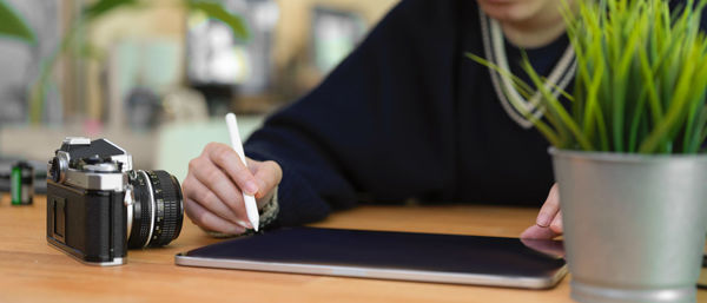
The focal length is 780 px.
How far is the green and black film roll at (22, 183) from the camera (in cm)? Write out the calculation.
Edges: (21, 161), (21, 205)
Physical size: about 6.1 cm
Apparent size = 205 - 161 = 44 px
Depth = focal length * physical size / apparent size = 780 * 6.1 / 44 = 108.1 cm
